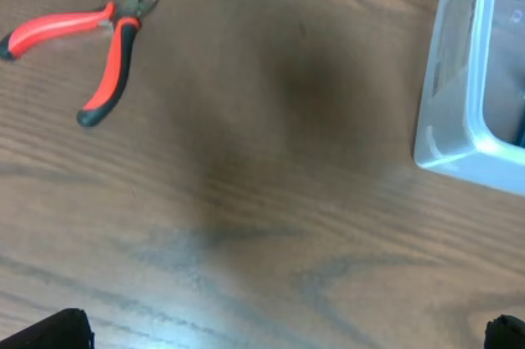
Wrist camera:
If the gripper moved right, as seen from its wrist camera, would that carry it toward the red pliers at (54,25)?
[A] no [B] yes
[A] no
Which side of the image, right or left, is farther from the red pliers at (54,25)?
[A] left [B] right
[B] right
